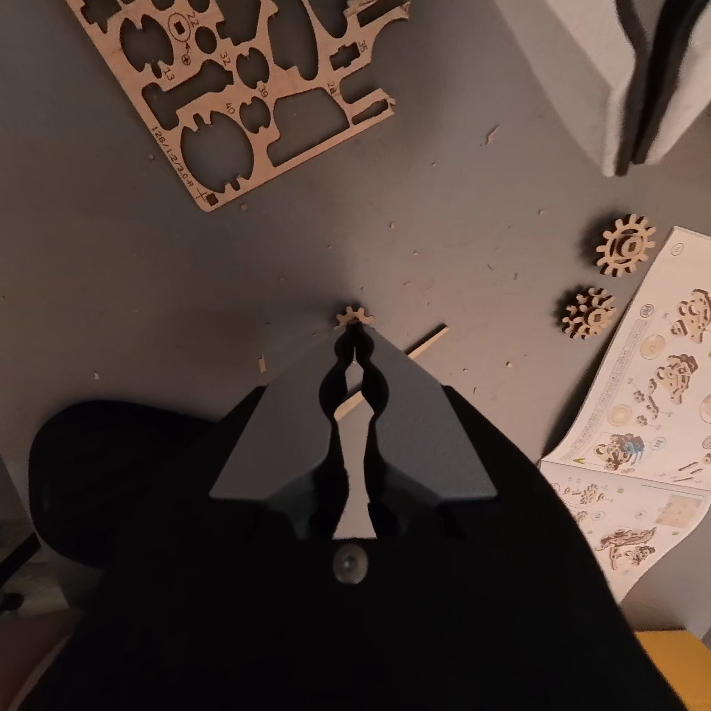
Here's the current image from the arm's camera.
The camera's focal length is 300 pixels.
- what depth is the thin wooden stick at <427, 342> at
I need it in inches. Answer in a sentence.
- Seen from the camera, the thin wooden stick at <427, 342> lies at a depth of 6.6 in.
- If I drew a straight line from the surface at <537, 255> to the open instruction booklet at <634, 423>, how long would it be, in inches? Answer in a sentence.
- The direct distance between the surface at <537, 255> and the open instruction booklet at <634, 423> works out to 5.1 in.
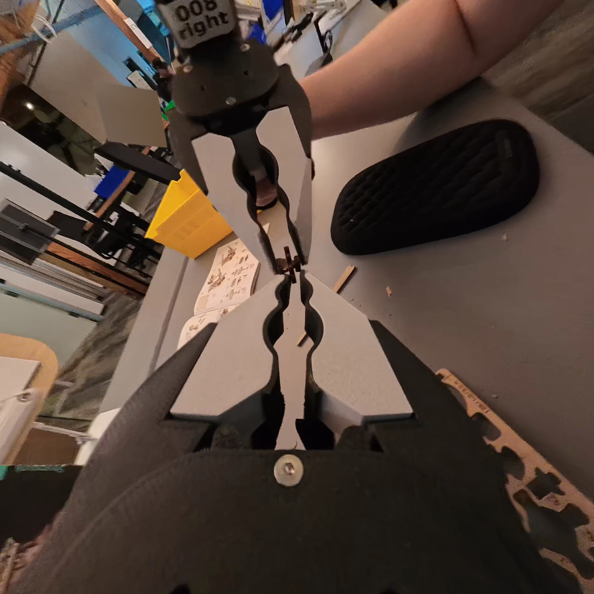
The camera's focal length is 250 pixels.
- what depth is the thin wooden stick at <344, 278> at
I need it in inches. Answer in a sentence.
- Seen from the camera, the thin wooden stick at <344, 278> lies at a depth of 10.5 in.
- If I drew a straight line from the thin wooden stick at <344, 278> to the open instruction booklet at <228, 276>, how long would it be, in inches? Answer in a sentence.
- The direct distance between the thin wooden stick at <344, 278> and the open instruction booklet at <228, 276> works out to 9.1 in.
